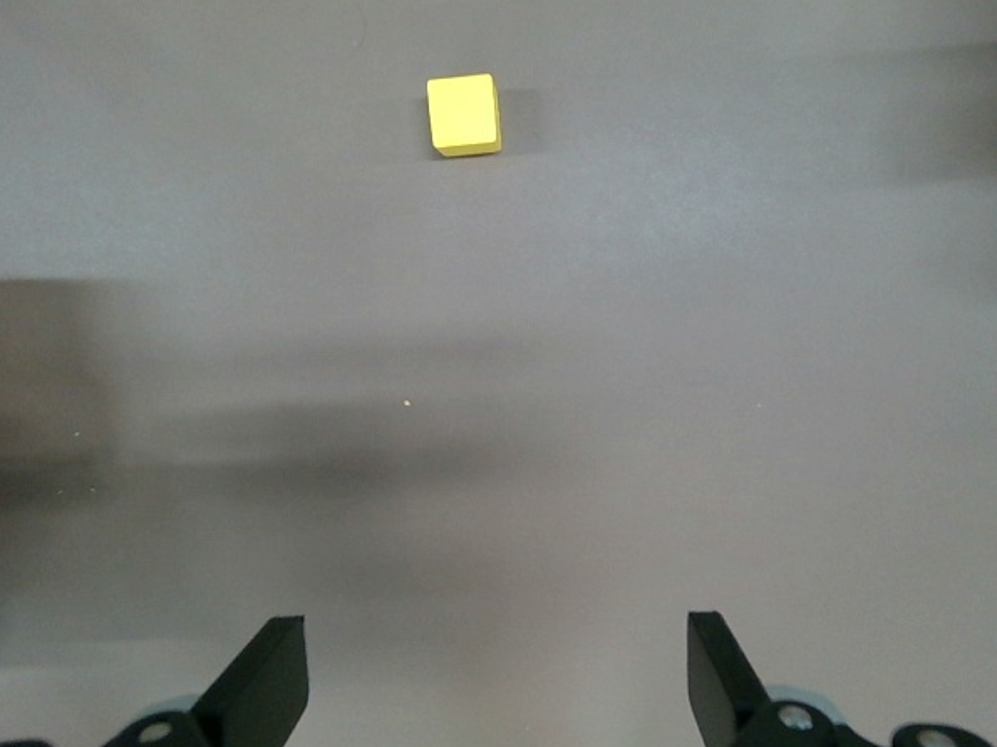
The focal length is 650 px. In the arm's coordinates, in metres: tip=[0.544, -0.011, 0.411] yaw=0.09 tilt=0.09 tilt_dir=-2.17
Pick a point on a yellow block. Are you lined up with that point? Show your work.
Yellow block: pixel (463, 103)
Going straight down, the gripper lands at: (549, 371)
Gap right in the picture ≈ -0.060 m
Gap up in the picture ≈ 0.212 m
Picture right, in the arm's axes = (cos(yaw), sin(yaw)) = (cos(0.09), sin(0.09)) = (0.996, 0.090)
Picture up, in the arm's axes = (-sin(yaw), cos(yaw)) = (-0.090, 0.996)
Move = gap right × picture right + gap up × picture up = -0.060 × (0.996, 0.090) + 0.212 × (-0.090, 0.996) = (-0.079, 0.206) m
Target = tip + move = (0.544, -0.011) + (-0.079, 0.206) = (0.465, 0.195) m
Distance to move = √((-0.079)² + 0.206²) = 0.221 m
Lined up (within 0.02 m)? 0.221 ≥ 0.02, so no
